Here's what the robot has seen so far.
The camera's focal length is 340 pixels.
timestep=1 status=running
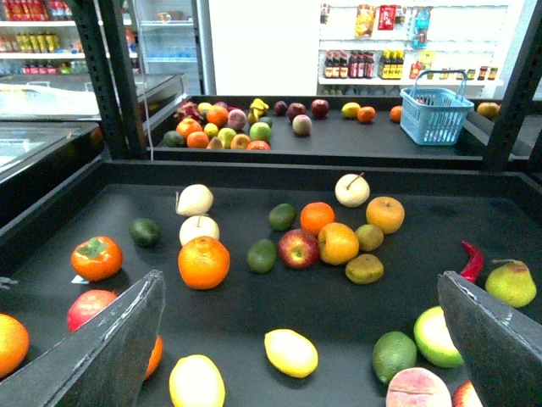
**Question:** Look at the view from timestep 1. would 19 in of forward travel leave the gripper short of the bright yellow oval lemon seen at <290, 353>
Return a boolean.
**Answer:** false

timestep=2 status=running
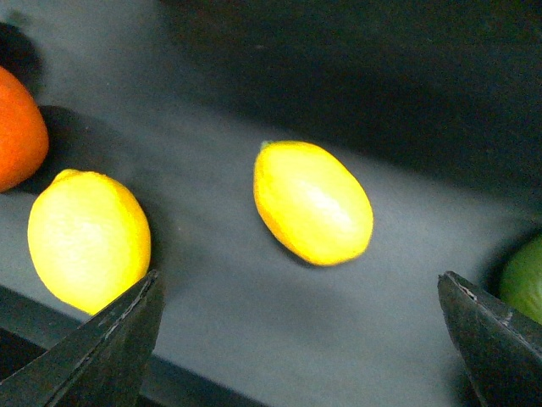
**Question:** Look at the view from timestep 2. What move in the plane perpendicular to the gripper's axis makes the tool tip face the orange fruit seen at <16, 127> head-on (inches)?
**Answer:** left 6.9 in, up 0.2 in

